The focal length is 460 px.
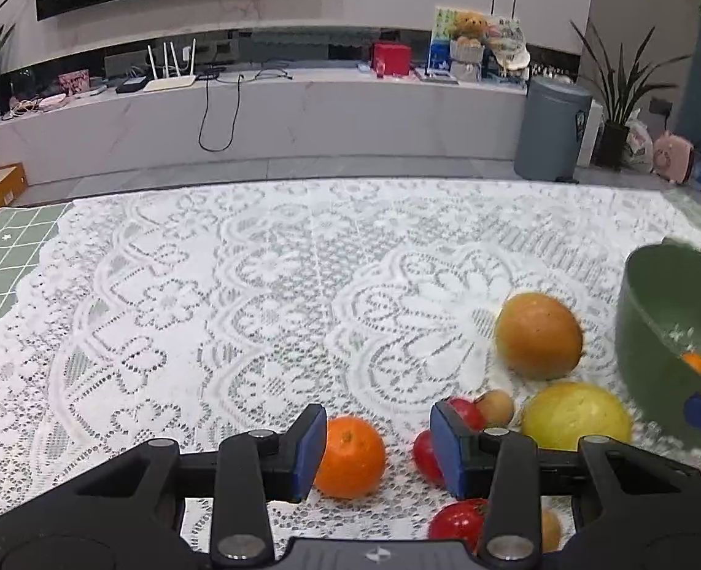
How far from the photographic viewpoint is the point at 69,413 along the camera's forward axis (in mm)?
276

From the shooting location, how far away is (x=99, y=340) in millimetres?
334

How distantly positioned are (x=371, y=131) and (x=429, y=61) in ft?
1.481

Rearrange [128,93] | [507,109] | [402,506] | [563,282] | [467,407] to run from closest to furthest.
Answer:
1. [402,506]
2. [467,407]
3. [563,282]
4. [128,93]
5. [507,109]

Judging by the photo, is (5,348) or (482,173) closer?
(5,348)

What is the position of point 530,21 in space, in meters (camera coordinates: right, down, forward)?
(0.780, -1.190, 1.687)

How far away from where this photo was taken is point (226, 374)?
1.040 feet

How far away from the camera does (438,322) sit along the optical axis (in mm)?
367

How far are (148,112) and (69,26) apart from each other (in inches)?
25.10

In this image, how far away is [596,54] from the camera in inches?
67.93

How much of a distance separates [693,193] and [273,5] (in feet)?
7.052

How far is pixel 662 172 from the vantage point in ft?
6.223

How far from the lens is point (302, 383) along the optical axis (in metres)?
0.313

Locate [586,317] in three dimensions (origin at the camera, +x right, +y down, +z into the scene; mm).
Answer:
(214, 28, 378)

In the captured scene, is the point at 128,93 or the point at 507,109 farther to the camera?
the point at 507,109

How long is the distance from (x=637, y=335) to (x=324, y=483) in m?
0.220

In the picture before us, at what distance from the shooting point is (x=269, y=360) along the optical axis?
12.92 inches

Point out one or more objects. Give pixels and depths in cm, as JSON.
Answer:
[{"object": "table", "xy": [190, 287], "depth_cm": 39.6}]
